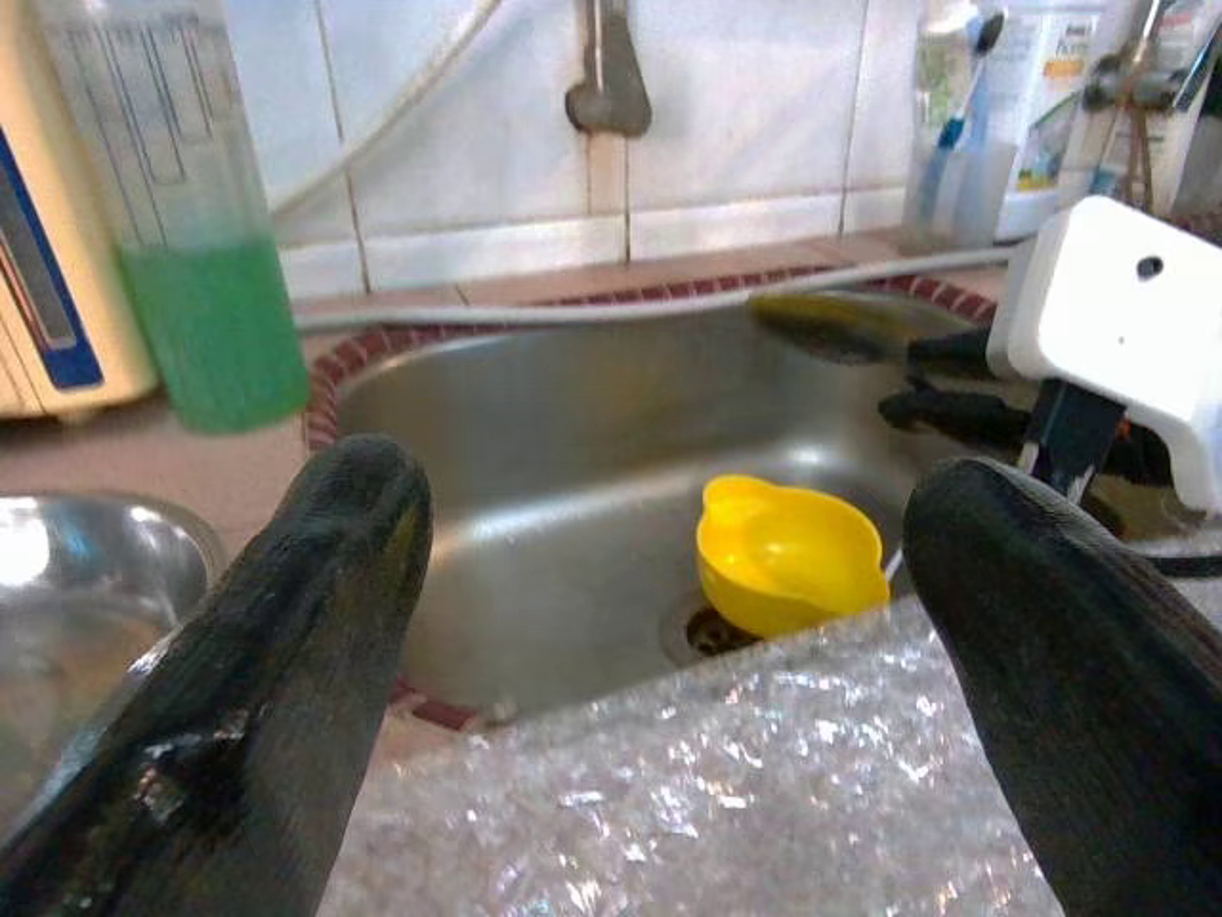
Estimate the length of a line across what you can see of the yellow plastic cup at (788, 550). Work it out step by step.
Real size ≈ 10.9 cm
Endpoints: (698, 564), (881, 537)
Size in pixels = sqrt((881 - 698)^2 + (564 - 537)^2) = 185 px
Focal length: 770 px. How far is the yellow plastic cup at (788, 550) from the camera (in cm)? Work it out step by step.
Depth = focal length * real size / size in pixels = 770 * 10.9 / 185 = 45.4 cm
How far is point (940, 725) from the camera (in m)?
0.173
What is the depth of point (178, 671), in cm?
6.0
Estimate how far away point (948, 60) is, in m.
0.494
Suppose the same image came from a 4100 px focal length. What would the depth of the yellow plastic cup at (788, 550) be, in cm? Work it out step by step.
Depth = focal length * real size / size in pixels = 4100 * 10.9 / 185 = 241.6 cm
